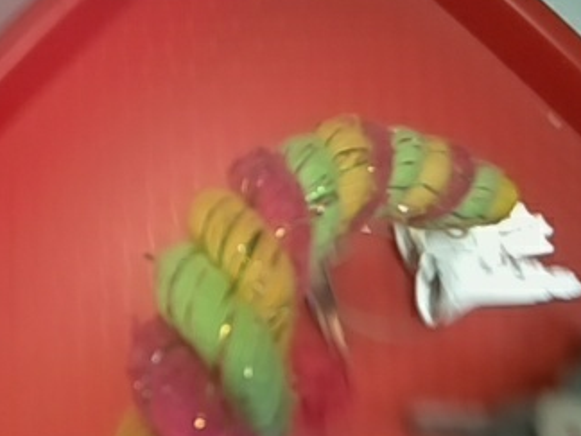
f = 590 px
the spot at column 228, row 6 camera depth: 23.6 centimetres
the spot at column 180, row 2 camera distance: 23.3 centimetres
3D distance between the spot at column 228, row 6 and the spot at column 425, row 316: 14.1 centimetres
camera depth of the spot at column 425, row 316: 23.5 centimetres
true distance the spot at column 259, row 94 to the spot at column 56, row 60: 7.8 centimetres
the spot at column 259, row 94 depth value: 23.4 centimetres
the spot at column 572, row 74 camera depth: 24.4 centimetres
